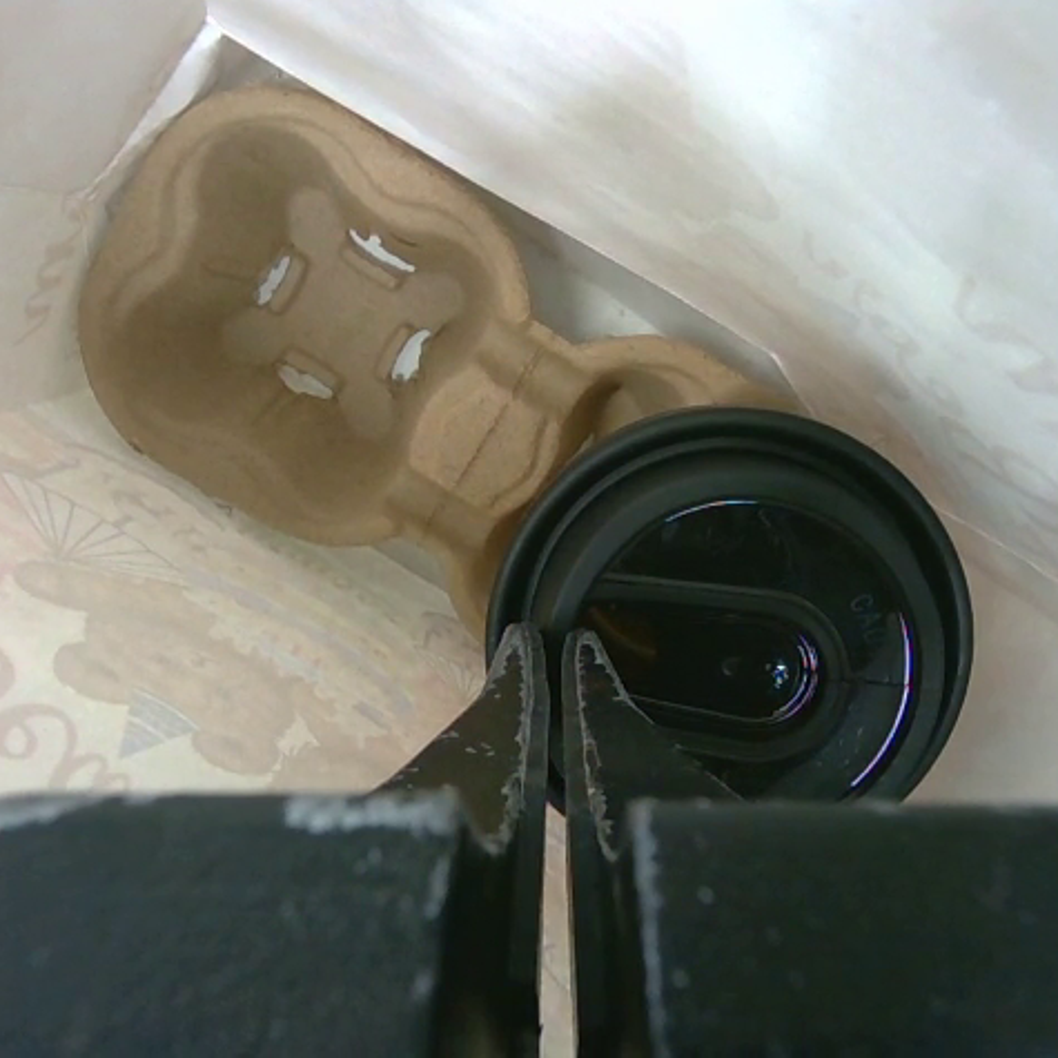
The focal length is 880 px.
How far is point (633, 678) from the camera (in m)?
0.17
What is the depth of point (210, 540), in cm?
21.9
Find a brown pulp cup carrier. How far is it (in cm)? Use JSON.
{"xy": [312, 335], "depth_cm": 25.6}
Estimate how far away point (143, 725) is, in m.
0.15
